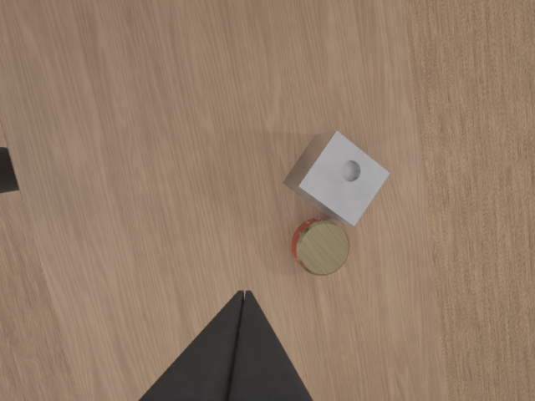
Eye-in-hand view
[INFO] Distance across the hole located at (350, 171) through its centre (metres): 0.029 m
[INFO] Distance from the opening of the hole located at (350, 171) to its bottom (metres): 0.012 m
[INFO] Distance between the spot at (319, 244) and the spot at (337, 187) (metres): 0.098 m
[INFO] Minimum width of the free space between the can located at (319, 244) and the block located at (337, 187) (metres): 0.004 m
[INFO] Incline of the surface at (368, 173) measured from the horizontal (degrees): 0°
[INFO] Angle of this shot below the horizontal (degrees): 76°
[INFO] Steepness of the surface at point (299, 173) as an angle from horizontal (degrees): 90°
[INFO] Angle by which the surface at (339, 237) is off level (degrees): 0°
